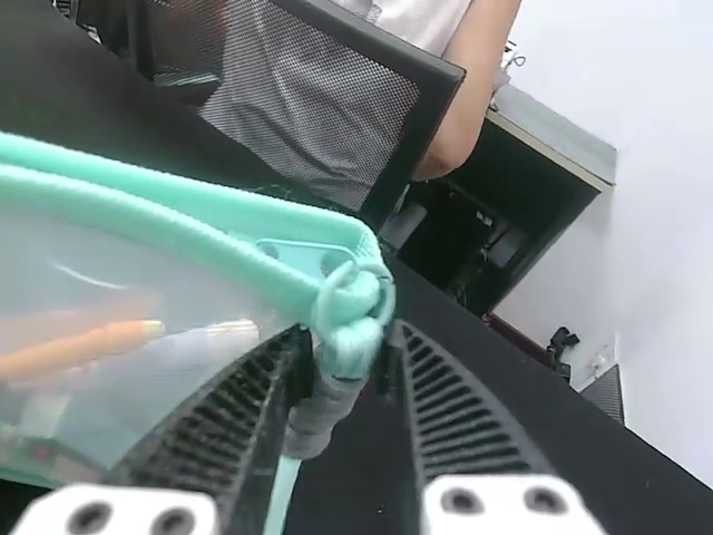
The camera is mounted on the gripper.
**Question:** Distance from the pouch @ (135, 280) to the orange pen @ (79, 349)?
**Answer:** 3.0 centimeters

**Question:** What distance is the spot at pixel (574, 49) from the camera at?
**Answer:** 146.1 centimeters

**Question:** Check whether the distance from the camera to the pouch @ (135, 280) is below 9 centimeters.
**Answer:** No

**Question:** How far does the orange pen @ (79, 349) lie from the point of view of this shot?
**Answer:** 14.5 centimeters

**Question:** For this photo, is the spot at pixel (247, 367) or the spot at pixel (181, 81) closer to the camera?
**Answer:** The spot at pixel (247, 367)

**Question:** Which of these two is further from the camera: the spot at pixel (488, 513), the spot at pixel (508, 385)?
**Answer:** The spot at pixel (508, 385)

**Question:** How much distance separates the camera from the spot at pixel (147, 275)?
**Answer:** 13.5 centimeters

**Question:** Along the viewing direction, how far away is the spot at pixel (292, 516)?
**Answer:** 27.9 centimeters

